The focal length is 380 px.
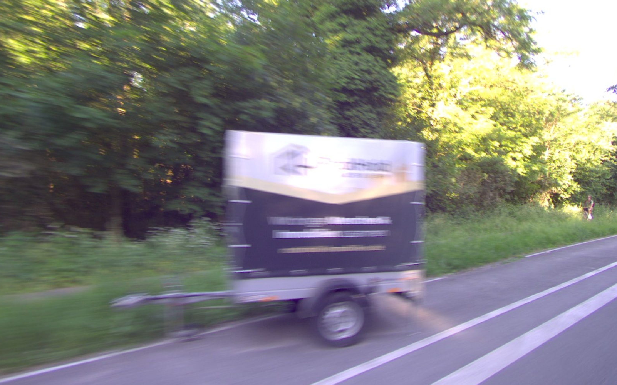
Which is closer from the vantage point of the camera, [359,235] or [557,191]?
[359,235]

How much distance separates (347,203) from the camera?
414cm

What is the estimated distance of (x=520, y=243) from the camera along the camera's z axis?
35.4 feet

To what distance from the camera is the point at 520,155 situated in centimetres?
2413

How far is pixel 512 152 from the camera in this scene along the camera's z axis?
22.1 m

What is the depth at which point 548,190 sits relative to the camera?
26644 millimetres

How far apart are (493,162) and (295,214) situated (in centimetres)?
1864

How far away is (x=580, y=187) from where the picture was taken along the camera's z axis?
25873 millimetres

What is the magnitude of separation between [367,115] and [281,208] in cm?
999

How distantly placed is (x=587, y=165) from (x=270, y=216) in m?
30.5

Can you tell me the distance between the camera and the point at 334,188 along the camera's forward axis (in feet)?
13.6

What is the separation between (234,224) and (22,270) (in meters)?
5.33

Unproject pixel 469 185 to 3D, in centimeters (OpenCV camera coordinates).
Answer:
(799, -31, 1862)

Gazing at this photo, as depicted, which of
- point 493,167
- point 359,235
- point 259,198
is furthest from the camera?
point 493,167

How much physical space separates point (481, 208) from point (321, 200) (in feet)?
61.9

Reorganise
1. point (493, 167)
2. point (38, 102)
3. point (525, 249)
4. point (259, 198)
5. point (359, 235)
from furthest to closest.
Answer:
point (493, 167)
point (525, 249)
point (38, 102)
point (359, 235)
point (259, 198)

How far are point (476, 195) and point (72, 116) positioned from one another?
17640 mm

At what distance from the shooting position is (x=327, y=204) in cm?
408

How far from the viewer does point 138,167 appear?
29.7 ft

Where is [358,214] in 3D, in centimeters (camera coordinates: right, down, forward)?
(55, 23, 418)

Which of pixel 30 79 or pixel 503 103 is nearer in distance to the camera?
pixel 30 79

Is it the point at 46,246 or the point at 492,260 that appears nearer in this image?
the point at 46,246

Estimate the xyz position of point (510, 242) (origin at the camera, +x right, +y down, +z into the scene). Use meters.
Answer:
(5.68, 1.35, 10.53)
